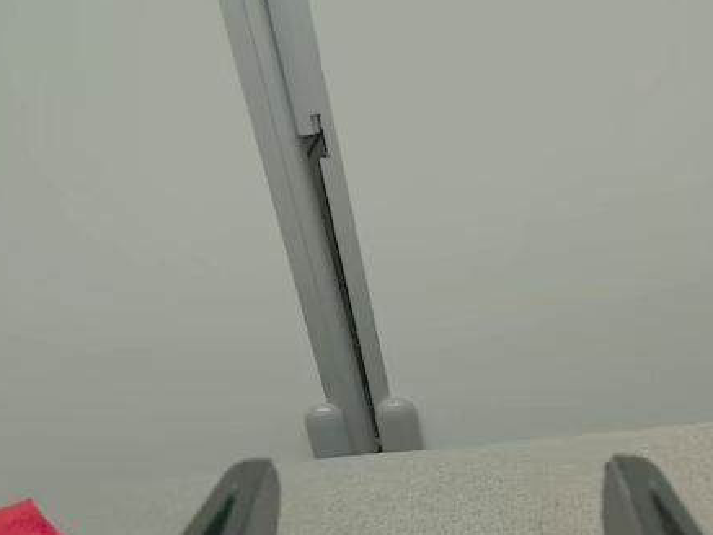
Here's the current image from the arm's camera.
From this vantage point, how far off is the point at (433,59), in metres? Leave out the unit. 0.66
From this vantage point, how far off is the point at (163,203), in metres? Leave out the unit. 0.73
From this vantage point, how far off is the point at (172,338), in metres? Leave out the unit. 0.77
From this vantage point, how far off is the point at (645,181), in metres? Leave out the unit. 0.65
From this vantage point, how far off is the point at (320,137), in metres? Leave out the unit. 0.70
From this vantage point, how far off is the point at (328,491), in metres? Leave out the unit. 0.40
